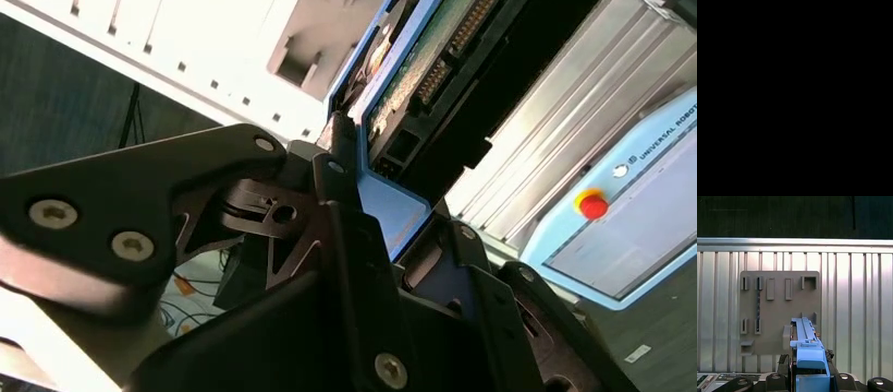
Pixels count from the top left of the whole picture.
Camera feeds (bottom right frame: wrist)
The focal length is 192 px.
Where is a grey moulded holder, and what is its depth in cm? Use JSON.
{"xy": [779, 310], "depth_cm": 49.3}
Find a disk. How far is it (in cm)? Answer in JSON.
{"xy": [807, 351], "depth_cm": 13.5}
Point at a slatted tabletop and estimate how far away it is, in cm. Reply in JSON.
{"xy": [871, 300], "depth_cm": 50.7}
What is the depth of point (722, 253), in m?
0.51
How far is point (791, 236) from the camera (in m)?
1.31
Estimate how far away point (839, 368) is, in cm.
50.3
